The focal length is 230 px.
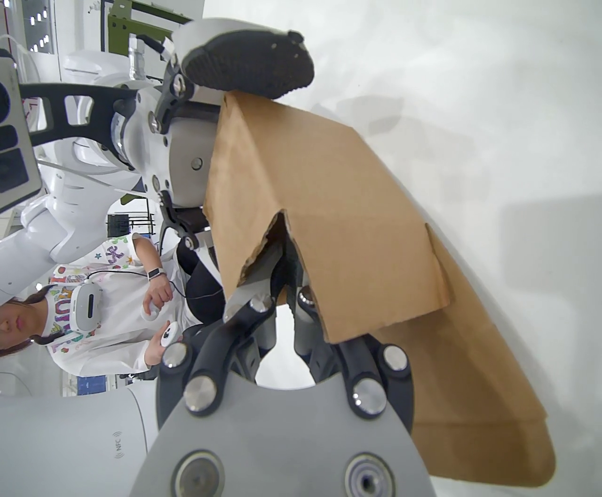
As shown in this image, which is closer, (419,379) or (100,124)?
(419,379)

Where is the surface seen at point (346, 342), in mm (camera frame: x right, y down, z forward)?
(18, 34, 71)

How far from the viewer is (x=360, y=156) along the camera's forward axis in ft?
0.383

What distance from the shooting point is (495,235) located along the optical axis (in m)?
0.087

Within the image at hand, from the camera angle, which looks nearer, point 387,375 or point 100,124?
point 387,375

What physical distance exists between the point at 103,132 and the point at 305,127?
0.490 ft

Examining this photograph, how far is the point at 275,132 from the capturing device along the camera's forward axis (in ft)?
0.323

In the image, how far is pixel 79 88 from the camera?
5.28 inches

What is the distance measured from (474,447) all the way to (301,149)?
6.50 inches

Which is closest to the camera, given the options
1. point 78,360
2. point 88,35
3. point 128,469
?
point 128,469

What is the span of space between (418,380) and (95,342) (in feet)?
3.196

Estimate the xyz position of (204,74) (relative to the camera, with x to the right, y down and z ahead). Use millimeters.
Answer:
(-34, -64, 86)

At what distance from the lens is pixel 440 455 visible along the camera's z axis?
10.7 centimetres

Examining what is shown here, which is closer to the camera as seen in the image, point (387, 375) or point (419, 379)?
point (387, 375)

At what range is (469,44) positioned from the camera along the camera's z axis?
3.39 inches

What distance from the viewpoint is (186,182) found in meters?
0.141

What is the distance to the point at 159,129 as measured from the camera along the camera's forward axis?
4.67 inches

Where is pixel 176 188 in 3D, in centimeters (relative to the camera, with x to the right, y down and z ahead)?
(-7.1, -3.0, 13.8)

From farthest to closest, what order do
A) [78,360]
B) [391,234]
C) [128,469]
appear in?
[78,360] → [128,469] → [391,234]

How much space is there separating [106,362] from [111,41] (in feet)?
3.221

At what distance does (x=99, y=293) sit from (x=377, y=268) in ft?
3.162

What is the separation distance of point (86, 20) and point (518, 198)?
640.7 cm

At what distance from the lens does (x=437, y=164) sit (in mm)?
104
